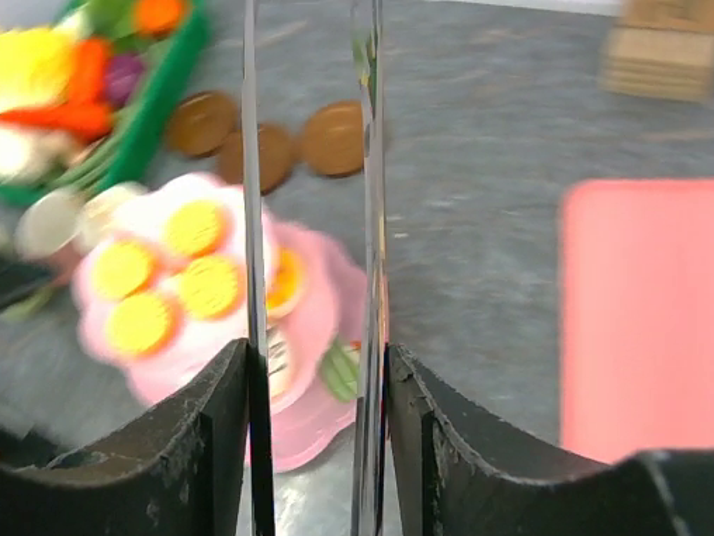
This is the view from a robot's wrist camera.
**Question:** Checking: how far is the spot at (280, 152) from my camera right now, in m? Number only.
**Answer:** 0.69

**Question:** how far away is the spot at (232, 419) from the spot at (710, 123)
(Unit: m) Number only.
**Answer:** 0.65

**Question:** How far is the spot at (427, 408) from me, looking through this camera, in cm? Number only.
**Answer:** 10

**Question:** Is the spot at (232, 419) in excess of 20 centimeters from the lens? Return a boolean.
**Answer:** False

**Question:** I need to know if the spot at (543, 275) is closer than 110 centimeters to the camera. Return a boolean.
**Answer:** True

